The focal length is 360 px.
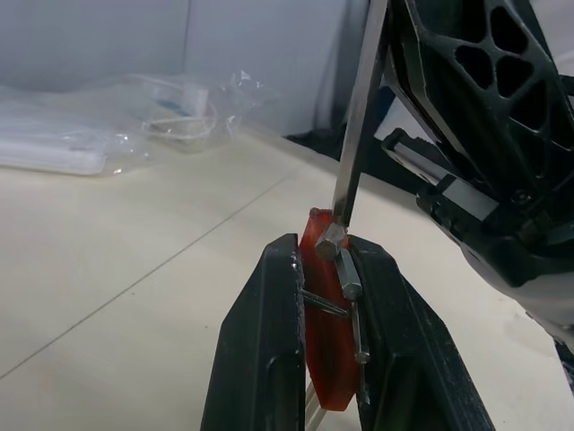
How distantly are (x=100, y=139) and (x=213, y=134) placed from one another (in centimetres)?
19.3

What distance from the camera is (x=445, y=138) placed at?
85 mm

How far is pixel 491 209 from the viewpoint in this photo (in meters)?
0.09

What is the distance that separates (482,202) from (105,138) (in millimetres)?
394

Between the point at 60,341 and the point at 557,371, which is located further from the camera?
the point at 557,371

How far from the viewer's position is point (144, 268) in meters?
0.30

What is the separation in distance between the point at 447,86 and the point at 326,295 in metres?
0.05

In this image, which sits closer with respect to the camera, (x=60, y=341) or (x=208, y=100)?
(x=60, y=341)

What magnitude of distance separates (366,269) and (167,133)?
0.49 meters

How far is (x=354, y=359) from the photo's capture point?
2.79 inches

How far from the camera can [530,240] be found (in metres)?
0.09

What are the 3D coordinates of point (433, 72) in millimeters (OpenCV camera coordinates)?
(29, -28, 69)

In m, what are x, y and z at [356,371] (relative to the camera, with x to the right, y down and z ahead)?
(0.014, 0.031, 0.071)

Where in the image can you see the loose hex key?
[356,118]

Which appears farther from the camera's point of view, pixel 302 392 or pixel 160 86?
pixel 160 86

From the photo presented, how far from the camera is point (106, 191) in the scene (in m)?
0.39

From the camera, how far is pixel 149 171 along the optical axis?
457 millimetres

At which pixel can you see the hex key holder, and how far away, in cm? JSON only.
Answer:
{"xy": [323, 360], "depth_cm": 8.0}

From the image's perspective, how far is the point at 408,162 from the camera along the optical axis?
127 mm
